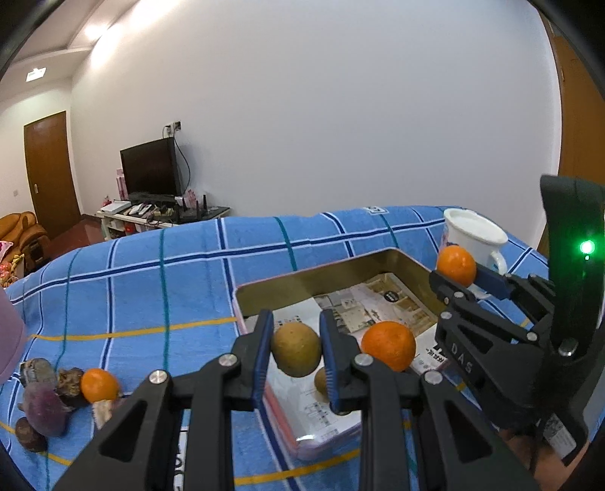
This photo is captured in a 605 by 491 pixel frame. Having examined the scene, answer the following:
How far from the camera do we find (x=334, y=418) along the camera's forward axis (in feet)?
0.461

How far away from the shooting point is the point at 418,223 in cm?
33.6

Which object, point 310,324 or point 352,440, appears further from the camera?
point 310,324

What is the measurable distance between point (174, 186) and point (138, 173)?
488mm

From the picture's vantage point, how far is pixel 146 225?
132.5cm

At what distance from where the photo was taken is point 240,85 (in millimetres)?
1057

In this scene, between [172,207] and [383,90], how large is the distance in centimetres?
146.1

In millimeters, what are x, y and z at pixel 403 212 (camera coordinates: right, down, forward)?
(174, -75, 343)

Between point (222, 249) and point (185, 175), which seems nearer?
point (222, 249)

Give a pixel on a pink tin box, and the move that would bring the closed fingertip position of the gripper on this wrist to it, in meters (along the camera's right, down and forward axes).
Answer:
[303, 283], offset (0.007, -0.009, 0.104)

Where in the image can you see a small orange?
(99, 385)

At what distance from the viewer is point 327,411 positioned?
145 millimetres

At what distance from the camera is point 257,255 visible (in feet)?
0.881

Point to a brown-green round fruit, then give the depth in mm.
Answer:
[296,348], 97 mm

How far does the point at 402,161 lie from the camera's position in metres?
0.982

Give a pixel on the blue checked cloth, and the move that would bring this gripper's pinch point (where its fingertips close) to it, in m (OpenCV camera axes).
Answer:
[151, 287], offset (-0.166, -0.001, 0.097)

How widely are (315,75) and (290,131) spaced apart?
350 mm

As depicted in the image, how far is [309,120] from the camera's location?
1.051m

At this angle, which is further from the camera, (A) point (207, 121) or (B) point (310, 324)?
(A) point (207, 121)

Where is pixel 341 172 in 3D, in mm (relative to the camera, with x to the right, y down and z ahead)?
(236, -448, 1134)

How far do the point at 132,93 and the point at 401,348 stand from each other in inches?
97.78

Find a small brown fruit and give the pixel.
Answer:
[321, 380]
